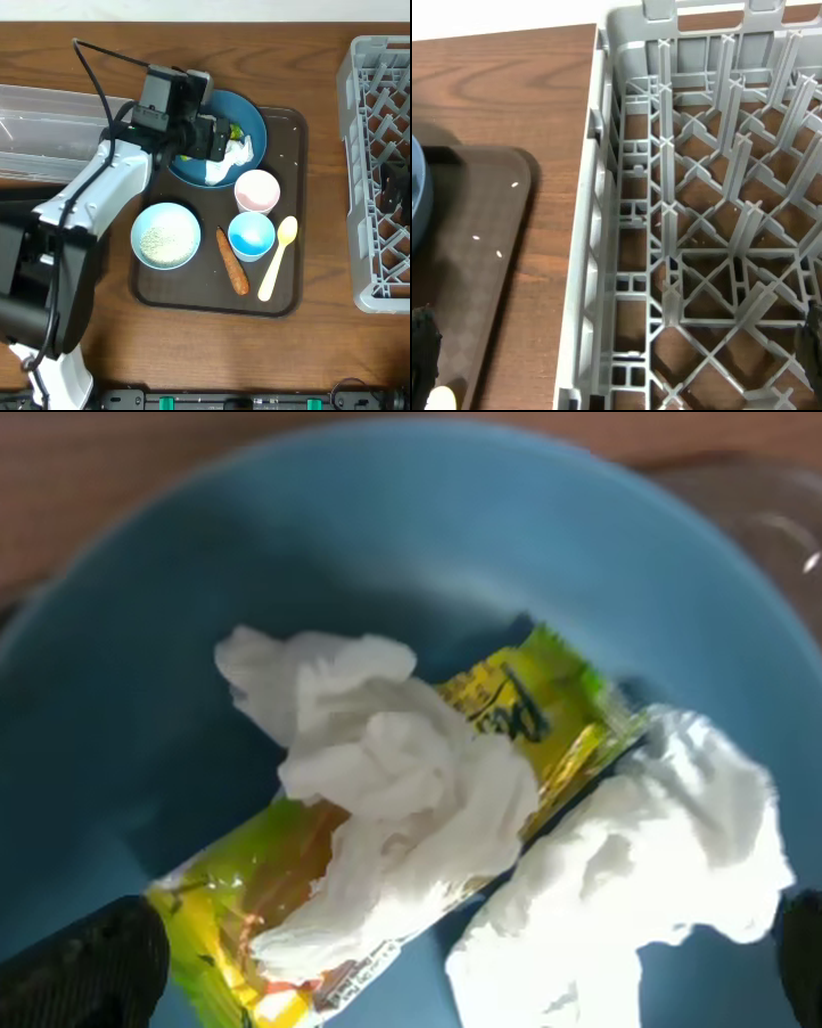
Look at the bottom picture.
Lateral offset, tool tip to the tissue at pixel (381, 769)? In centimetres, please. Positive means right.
-1.7
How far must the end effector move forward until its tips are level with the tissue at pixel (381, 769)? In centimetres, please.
4.8
